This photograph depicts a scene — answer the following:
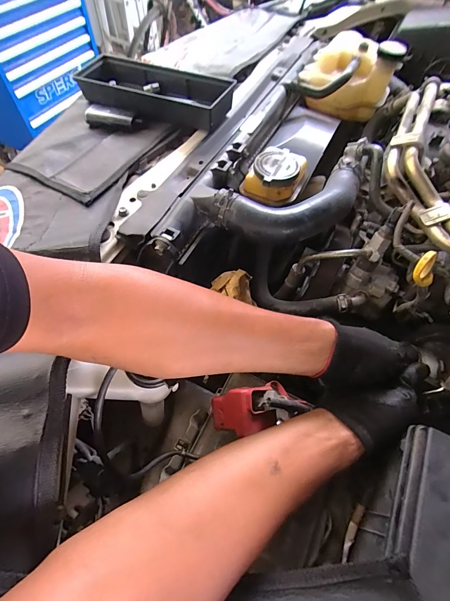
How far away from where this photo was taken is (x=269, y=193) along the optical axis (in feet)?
1.46

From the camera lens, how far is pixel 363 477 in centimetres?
35.0

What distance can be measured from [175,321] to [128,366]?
0.187ft

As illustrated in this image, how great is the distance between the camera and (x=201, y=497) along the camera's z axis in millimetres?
243

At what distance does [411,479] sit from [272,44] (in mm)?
854

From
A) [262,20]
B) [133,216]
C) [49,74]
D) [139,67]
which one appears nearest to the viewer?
[133,216]

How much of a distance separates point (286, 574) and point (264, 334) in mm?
202

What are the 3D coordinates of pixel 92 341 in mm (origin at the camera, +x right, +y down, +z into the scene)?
(-103, 32, 238)

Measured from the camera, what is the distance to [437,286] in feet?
1.31

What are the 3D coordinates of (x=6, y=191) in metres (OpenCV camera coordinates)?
(-0.312, -0.156, 0.439)

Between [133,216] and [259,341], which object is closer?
[259,341]

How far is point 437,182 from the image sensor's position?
433mm

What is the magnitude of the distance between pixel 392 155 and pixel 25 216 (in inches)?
19.78

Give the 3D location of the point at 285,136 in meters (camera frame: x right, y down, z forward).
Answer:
(0.108, -0.294, 0.549)

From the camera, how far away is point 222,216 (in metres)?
0.41

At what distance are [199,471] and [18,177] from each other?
1.584ft

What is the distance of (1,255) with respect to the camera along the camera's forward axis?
0.18 metres

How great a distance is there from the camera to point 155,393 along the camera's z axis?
309 mm

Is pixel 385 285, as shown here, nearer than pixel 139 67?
Yes

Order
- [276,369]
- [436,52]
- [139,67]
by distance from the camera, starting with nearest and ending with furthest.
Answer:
[276,369] → [139,67] → [436,52]

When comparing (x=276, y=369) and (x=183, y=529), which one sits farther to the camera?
(x=276, y=369)

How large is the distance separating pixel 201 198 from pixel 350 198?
207mm

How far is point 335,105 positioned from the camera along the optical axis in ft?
1.98
